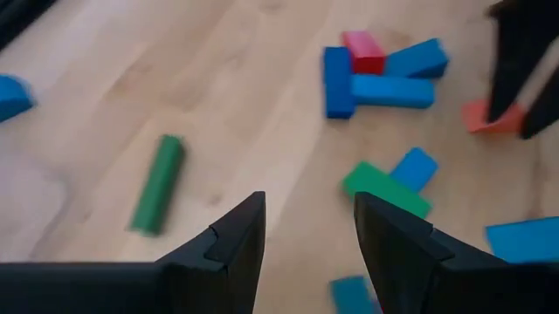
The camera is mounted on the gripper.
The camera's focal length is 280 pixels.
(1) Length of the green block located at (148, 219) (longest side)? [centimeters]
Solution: 7.2
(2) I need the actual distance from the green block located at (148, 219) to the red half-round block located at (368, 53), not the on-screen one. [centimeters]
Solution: 22.9
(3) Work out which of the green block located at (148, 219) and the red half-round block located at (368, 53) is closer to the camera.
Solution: green block
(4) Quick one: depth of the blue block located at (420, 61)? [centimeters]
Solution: 26.8
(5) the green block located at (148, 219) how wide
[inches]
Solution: 0.8
